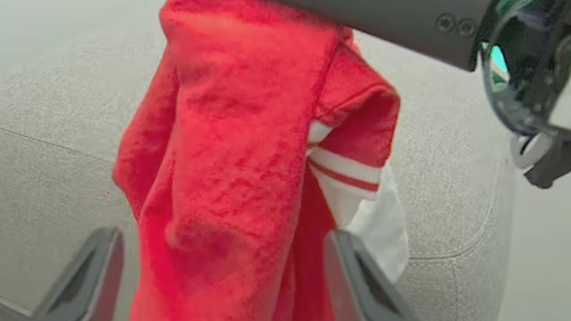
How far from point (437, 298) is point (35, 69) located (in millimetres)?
439

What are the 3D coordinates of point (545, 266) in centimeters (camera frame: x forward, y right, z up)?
(89.1, 42.9, -17.8)

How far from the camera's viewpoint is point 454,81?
56.9 centimetres

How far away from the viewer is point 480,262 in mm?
382

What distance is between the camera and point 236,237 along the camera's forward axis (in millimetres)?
167

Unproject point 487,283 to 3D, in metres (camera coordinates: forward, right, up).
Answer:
(0.386, 0.147, -0.090)

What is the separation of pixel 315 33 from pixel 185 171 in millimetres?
62

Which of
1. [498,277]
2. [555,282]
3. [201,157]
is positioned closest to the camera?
[201,157]

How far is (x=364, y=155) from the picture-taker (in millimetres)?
177

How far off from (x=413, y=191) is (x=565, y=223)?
74.2 centimetres

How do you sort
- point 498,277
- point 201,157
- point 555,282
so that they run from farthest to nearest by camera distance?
point 555,282, point 498,277, point 201,157

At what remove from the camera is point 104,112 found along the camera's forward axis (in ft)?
1.479

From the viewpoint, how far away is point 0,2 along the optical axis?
78.6 cm

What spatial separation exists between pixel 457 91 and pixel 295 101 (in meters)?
0.417

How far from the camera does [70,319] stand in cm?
7.4

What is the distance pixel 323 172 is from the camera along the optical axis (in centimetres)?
18.4

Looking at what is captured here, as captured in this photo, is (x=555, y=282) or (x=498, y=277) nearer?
(x=498, y=277)

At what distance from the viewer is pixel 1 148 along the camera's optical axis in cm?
44.6

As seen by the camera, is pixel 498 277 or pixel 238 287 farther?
pixel 498 277

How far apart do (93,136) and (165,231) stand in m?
0.289

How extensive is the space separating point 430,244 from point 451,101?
0.200 meters

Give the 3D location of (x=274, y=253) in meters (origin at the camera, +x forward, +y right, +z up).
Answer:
(0.168, -0.003, -0.031)
